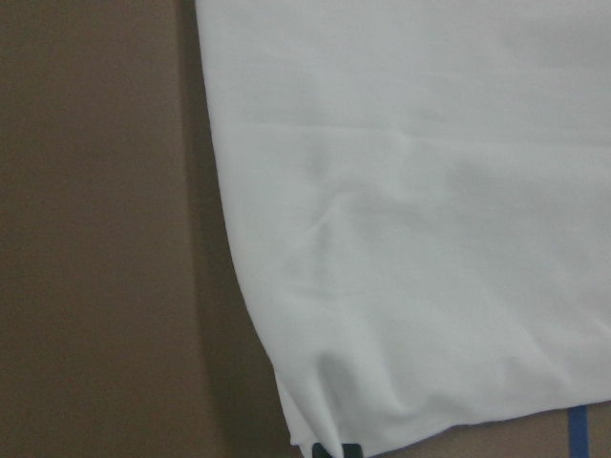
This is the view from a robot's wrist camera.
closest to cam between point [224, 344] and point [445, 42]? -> point [224, 344]
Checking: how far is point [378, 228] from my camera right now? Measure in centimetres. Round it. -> 19
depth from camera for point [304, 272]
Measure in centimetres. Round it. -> 19
